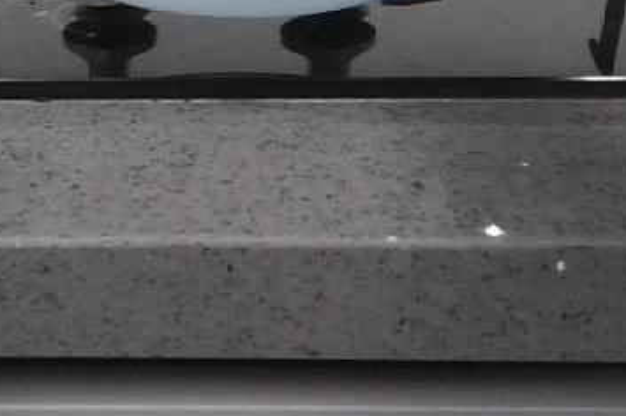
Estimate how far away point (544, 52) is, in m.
0.476
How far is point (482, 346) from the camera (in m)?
0.243
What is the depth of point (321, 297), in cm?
23.8
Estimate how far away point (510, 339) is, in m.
0.242
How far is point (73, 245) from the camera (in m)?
0.233
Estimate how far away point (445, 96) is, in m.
0.309
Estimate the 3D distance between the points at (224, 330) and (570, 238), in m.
0.096
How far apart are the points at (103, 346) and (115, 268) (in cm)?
2.6
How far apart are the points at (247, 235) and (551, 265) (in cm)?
8.2
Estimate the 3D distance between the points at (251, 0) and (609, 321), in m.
0.135
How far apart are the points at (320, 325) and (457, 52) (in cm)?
64.9
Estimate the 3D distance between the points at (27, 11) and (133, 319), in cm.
63.3
